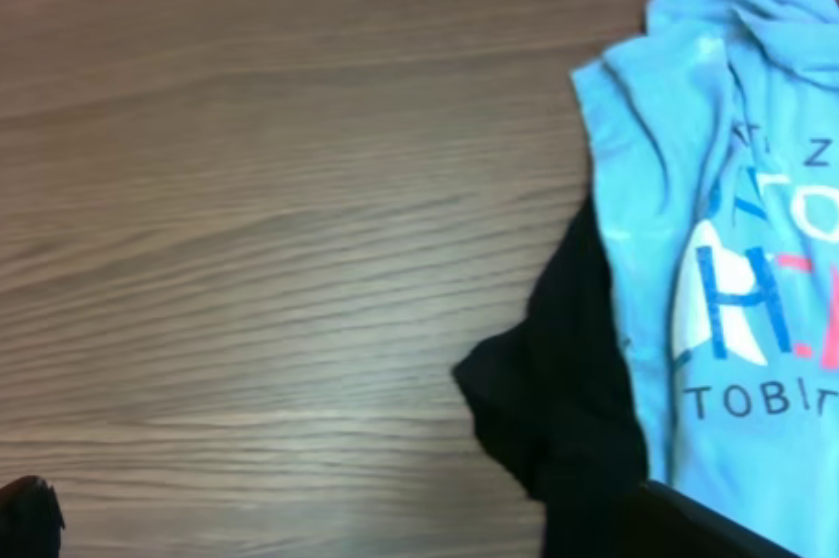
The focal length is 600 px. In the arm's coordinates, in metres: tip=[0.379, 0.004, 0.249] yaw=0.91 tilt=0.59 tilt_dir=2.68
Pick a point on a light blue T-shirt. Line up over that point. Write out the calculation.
Light blue T-shirt: pixel (755, 109)
Spot straight below the gripper: (395, 420)
Offset right in the image ≈ 0.189 m
Offset up in the image ≈ 0.162 m
Image right, in the arm's axes = (cos(yaw), sin(yaw)) = (cos(0.91), sin(0.91)) = (0.614, 0.790)
Image up, in the arm's axes = (-sin(yaw), cos(yaw)) = (-0.790, 0.614)
Move = offset right × image right + offset up × image up = 0.189 × (0.614, 0.790) + 0.162 × (-0.790, 0.614) = (-0.012, 0.249) m
New position = tip + move = (0.379, 0.004) + (-0.012, 0.249) = (0.367, 0.253) m
Length of the move = √((-0.012)² + 0.249²) = 0.249 m
Lined up to begin with (within 0.02 m)? 0.249 ≥ 0.02, so no
